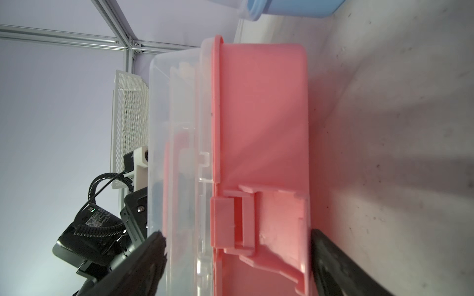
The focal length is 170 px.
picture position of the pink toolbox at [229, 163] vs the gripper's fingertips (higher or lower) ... Higher
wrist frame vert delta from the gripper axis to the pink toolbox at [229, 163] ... Up: 0.038 m
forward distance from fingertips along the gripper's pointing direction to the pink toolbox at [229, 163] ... 0.016 m
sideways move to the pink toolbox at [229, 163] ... Left: 0.003 m
